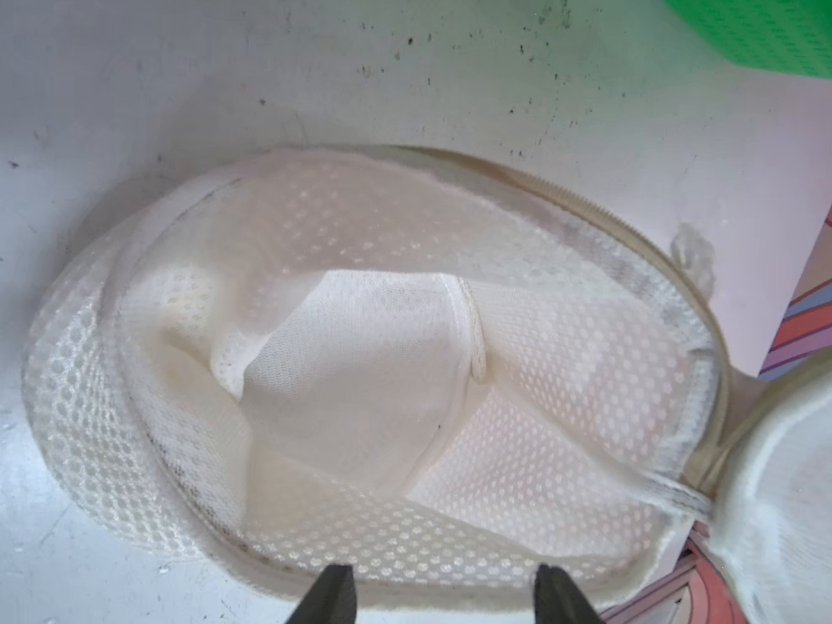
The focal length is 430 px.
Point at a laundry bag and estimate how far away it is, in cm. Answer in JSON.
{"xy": [374, 360], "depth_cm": 19.3}
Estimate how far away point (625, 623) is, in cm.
52.7
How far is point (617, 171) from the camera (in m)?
0.245
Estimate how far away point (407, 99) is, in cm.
16.7
